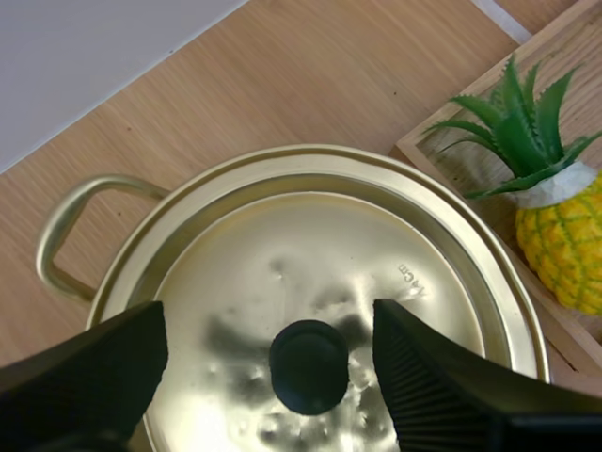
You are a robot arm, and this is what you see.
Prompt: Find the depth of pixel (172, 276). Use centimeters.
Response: ~14.5 centimeters.

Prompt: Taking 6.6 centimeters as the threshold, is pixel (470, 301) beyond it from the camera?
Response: Yep.

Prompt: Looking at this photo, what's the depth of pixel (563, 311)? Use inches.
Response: ~7.3 inches.

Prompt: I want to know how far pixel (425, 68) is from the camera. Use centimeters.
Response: ~24.0 centimeters.

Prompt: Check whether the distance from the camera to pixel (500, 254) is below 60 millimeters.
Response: Nope.

